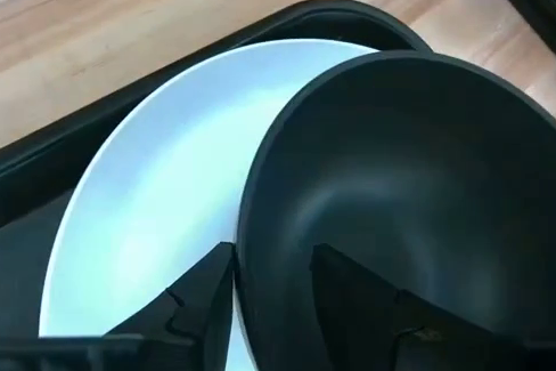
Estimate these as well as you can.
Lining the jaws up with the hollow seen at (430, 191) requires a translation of 6.8 cm right and 0.5 cm up.
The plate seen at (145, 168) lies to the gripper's left.
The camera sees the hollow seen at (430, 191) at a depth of 15.7 cm.
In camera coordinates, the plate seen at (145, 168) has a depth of 16.1 cm.
